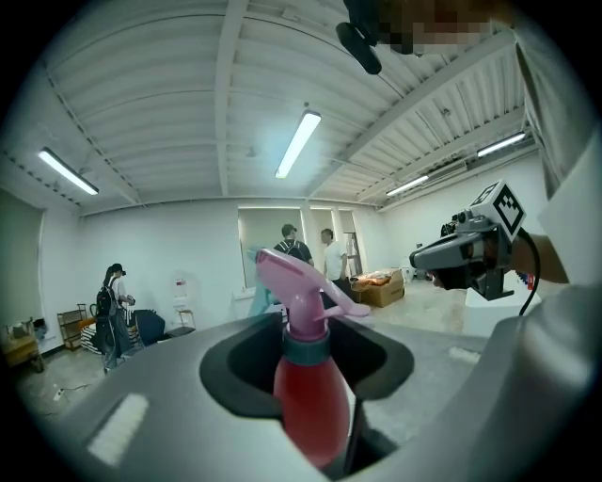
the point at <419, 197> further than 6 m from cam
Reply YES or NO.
NO
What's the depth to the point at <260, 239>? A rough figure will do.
roughly 2.9 m
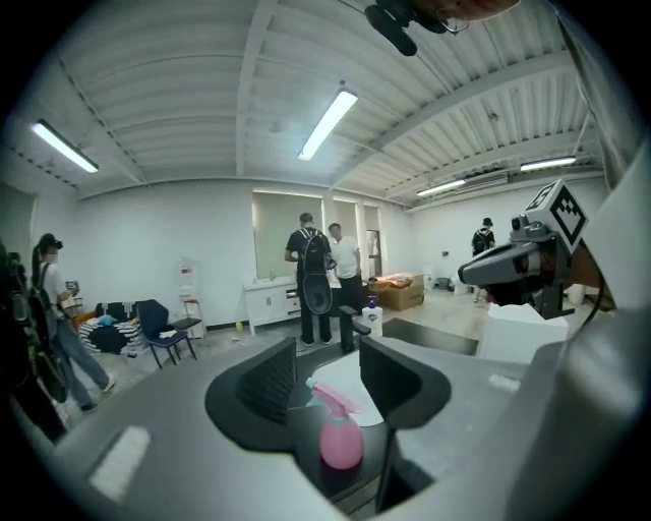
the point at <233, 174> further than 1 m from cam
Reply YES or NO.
YES
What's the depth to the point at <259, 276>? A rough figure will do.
roughly 2.7 m
